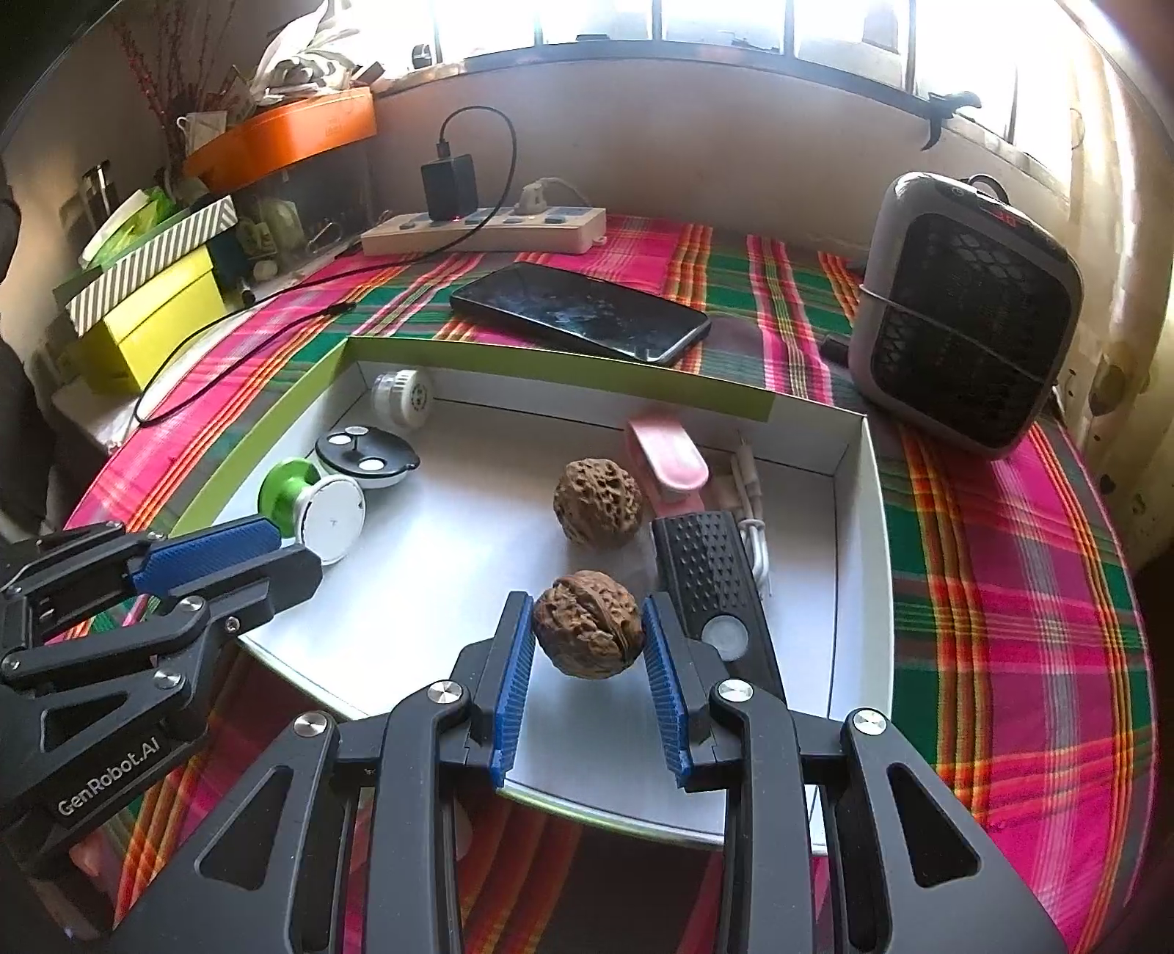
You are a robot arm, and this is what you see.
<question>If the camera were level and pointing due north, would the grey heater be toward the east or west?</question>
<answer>East.</answer>
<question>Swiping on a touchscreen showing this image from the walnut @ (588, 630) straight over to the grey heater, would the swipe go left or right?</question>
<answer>Right.</answer>
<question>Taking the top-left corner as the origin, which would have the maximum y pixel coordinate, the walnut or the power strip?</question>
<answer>The walnut.</answer>
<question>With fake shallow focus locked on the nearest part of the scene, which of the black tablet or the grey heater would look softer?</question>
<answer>The black tablet.</answer>
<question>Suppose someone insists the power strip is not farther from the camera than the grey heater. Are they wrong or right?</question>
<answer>Wrong.</answer>
